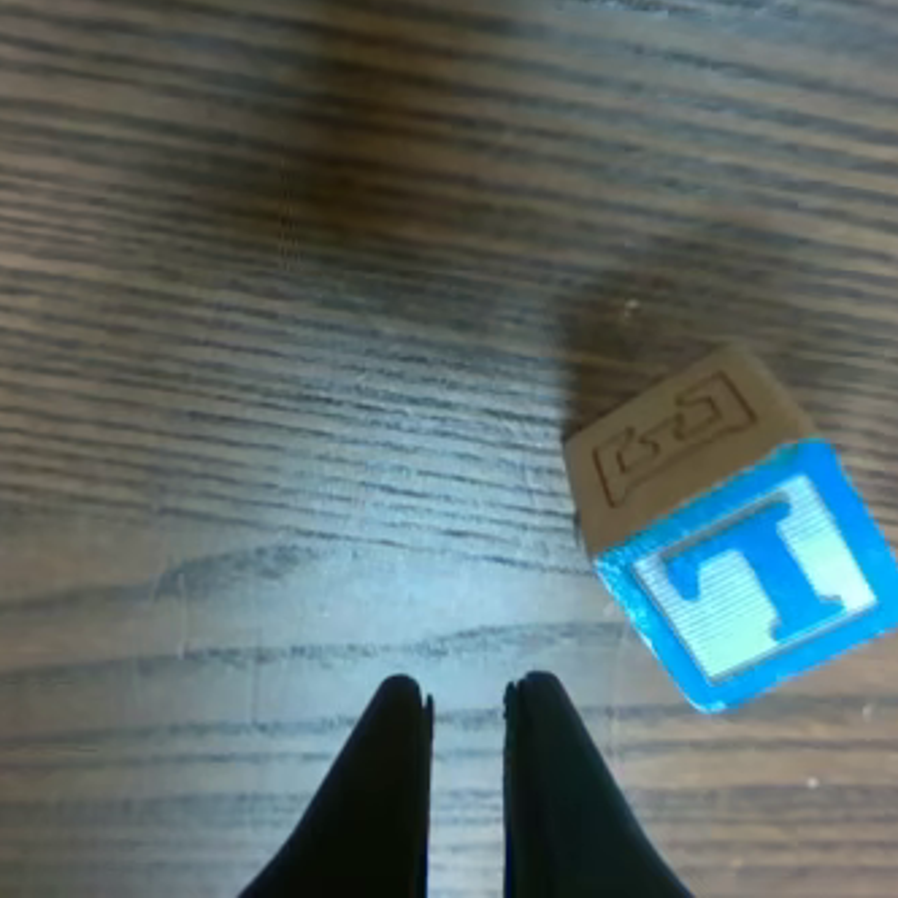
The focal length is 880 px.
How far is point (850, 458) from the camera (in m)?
0.130
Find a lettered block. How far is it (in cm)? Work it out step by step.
Position in the image: (750, 572)
Edge pixels: (647, 393), (806, 670)
Apparent size = √((806 − 647)² + (670 − 393)²) = 319 px
Actual size ≈ 4.1 cm
Depth = focal length × actual size ÷ apparent size = 880 × 4.1 ÷ 319 = 11.3 cm
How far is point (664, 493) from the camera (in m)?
0.104
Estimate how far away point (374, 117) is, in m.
0.110
